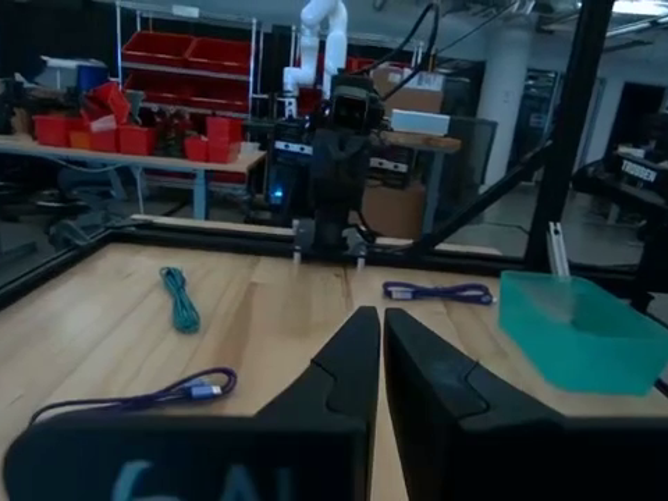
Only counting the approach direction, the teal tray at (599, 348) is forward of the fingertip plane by 11.4 inches.
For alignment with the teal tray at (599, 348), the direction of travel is right.
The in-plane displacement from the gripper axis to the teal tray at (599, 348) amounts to 9.4 inches right and 7.2 inches down.
